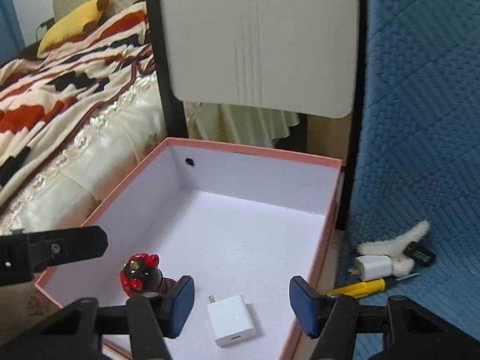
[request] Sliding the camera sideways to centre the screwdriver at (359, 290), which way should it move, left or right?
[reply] right
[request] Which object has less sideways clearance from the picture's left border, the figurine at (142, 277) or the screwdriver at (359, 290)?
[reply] the figurine
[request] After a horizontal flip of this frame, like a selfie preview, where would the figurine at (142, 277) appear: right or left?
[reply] right
